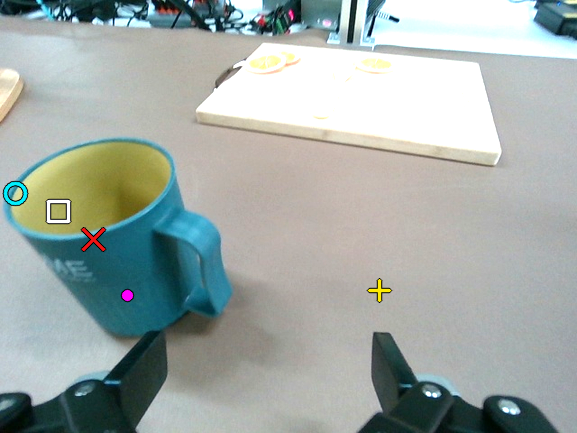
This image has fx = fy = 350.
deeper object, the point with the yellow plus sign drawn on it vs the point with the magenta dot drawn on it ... the point with the yellow plus sign drawn on it
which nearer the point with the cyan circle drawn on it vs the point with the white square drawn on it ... the point with the cyan circle drawn on it
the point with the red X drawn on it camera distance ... 15.7 centimeters
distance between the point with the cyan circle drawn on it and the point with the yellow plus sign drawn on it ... 22.2 centimeters
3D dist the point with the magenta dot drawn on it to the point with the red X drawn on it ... 4.6 centimeters
